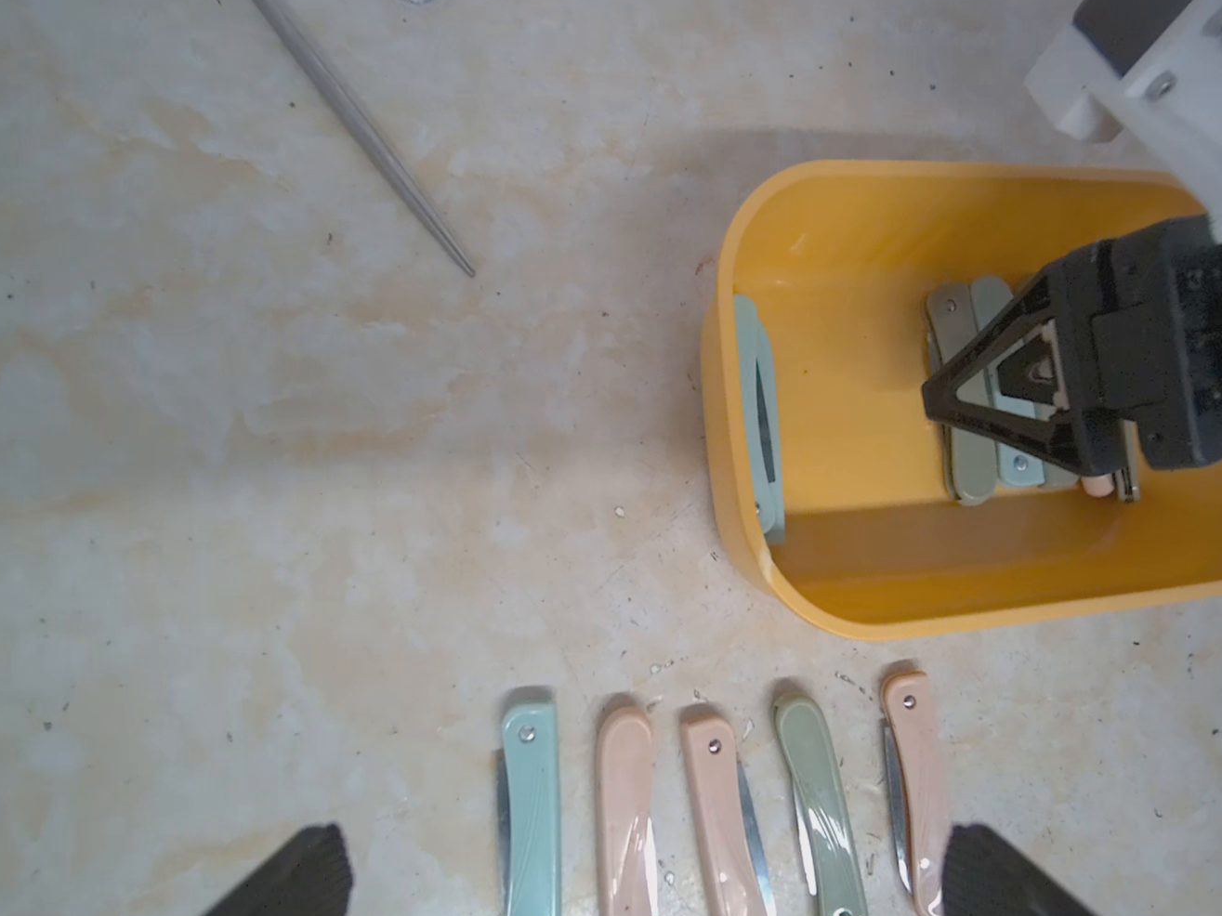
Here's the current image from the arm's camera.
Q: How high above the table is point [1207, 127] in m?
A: about 0.131 m
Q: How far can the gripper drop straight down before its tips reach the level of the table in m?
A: about 0.164 m
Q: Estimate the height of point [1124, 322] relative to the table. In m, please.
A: about 0.121 m
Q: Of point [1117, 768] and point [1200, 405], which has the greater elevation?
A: point [1200, 405]
